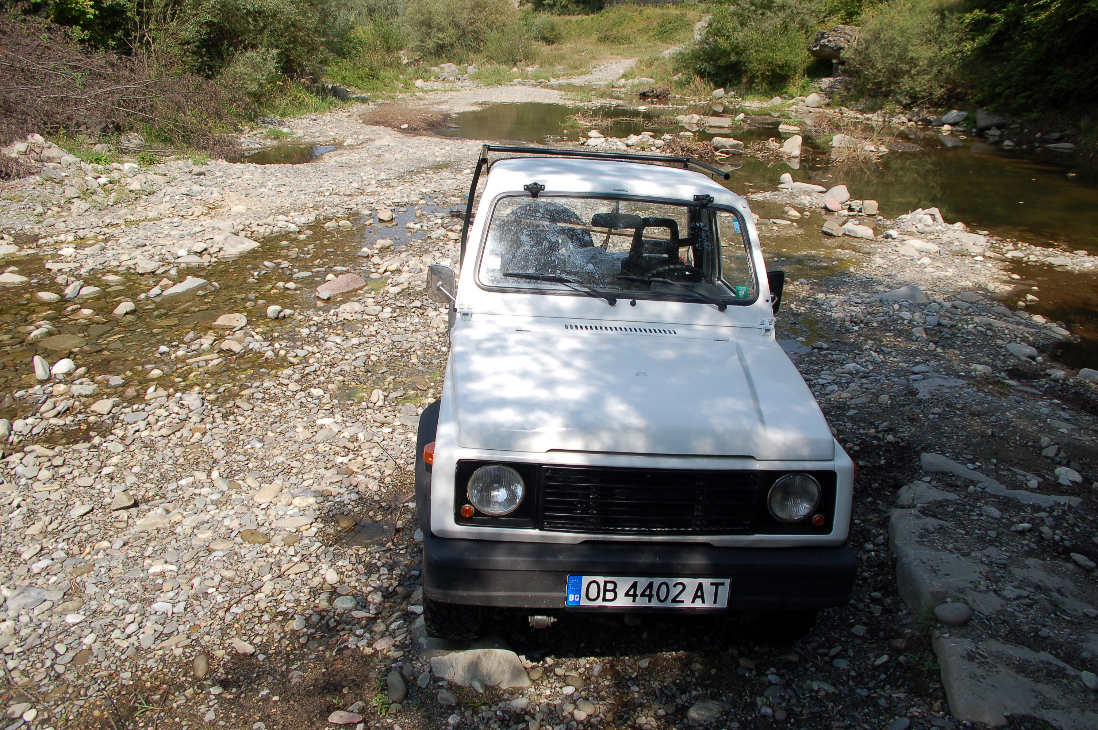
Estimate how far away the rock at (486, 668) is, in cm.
321.6
